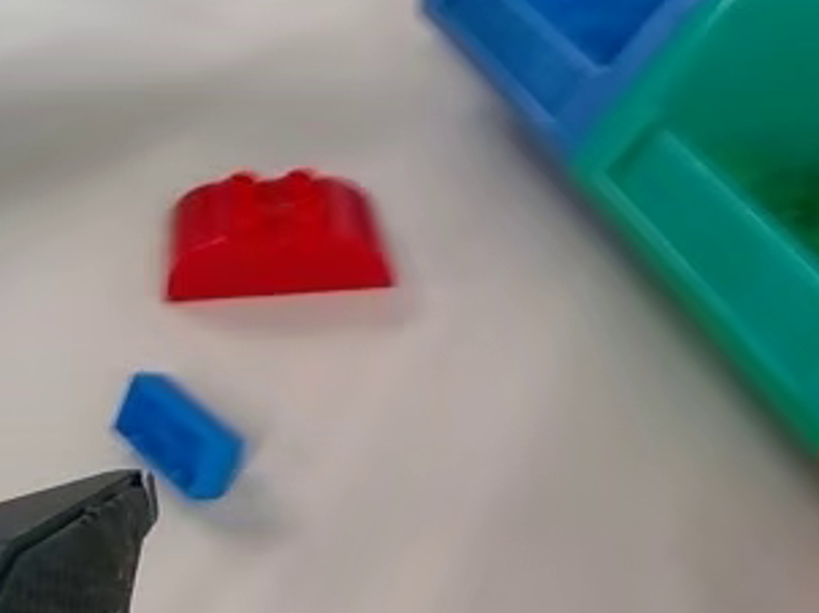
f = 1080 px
The estimated length of the red block at (294, 234) is 2.2 inches.
The straight-line distance between the small blue block at (169, 427) and the red block at (294, 234) is 3.0 inches.
The distance between the camera and the red block at (294, 234) comes out to 11.3 inches.
The physical width of the red block at (294, 234) comes out to 1.3 inches.
